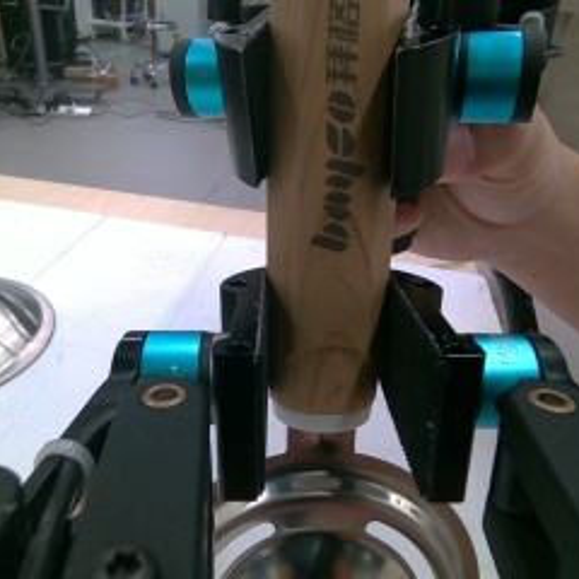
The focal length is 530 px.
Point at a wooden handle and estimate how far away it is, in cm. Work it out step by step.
Position in the image: (334, 34)
Edges: (268, 214), (391, 216)
Span in pixels = √((391 − 268)² + (216 − 214)²) = 123 px
Physical span ≈ 2.1 cm
Distance = focal length × physical span / span in pixels = 530 × 2.1 / 123 = 9.0 cm
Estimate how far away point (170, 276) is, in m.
0.44
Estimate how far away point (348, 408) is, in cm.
9.0
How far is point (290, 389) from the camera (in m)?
0.09
